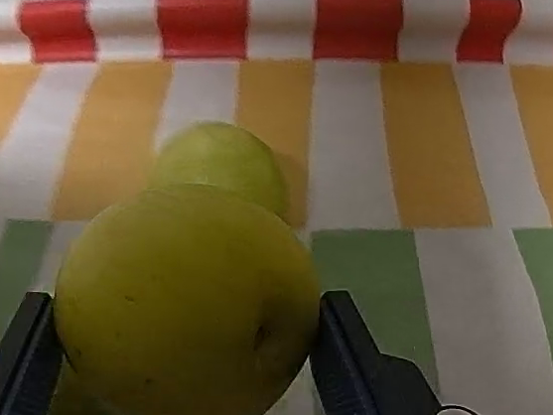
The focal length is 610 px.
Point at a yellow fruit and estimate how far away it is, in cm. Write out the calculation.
Location: (212, 153)
Endpoints: (161, 148), (284, 177)
Span in pixels = sqrt((284 - 161)^2 + (177 - 148)^2) = 126 px
Actual span: about 4.2 cm
Distance = focal length * actual span / span in pixels = 610 * 4.2 / 126 = 20.3 cm
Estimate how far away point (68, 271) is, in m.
0.109
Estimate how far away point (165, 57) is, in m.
0.310
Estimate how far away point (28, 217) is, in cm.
23.7
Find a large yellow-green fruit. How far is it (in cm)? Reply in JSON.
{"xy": [185, 297], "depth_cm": 9.7}
